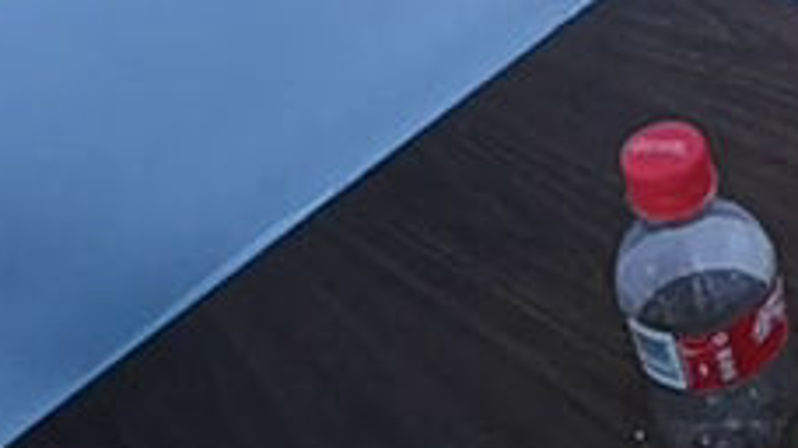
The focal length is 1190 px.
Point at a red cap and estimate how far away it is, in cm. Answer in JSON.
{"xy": [666, 159], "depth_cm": 38.5}
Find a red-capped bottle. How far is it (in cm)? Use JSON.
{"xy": [698, 264], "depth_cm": 40.3}
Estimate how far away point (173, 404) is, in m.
0.64
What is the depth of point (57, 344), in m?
0.72
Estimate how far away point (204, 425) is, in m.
0.62
